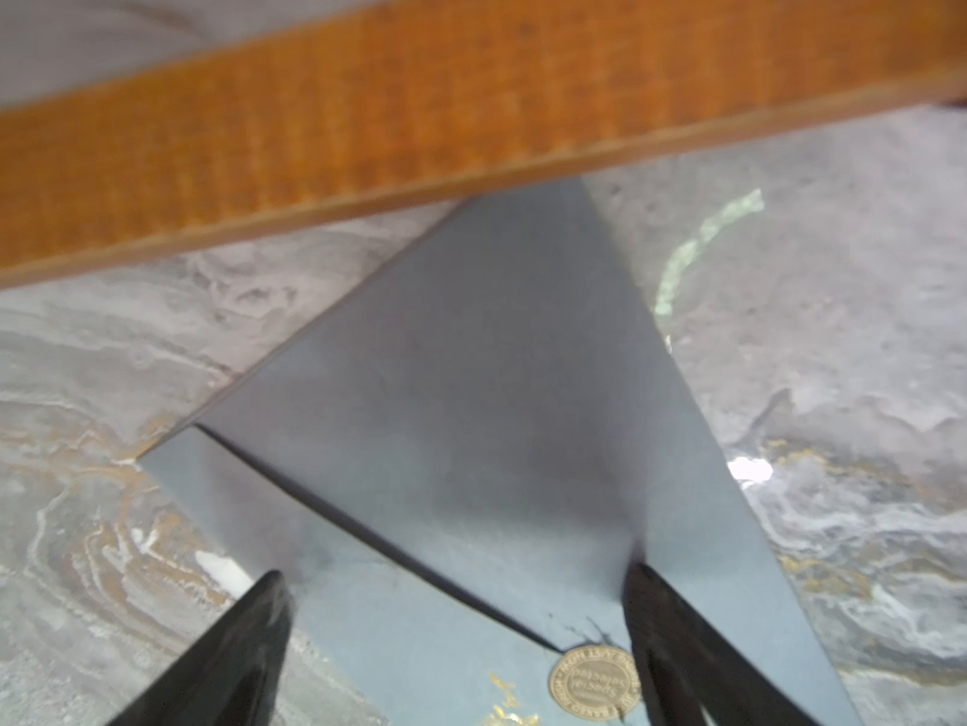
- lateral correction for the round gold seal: right
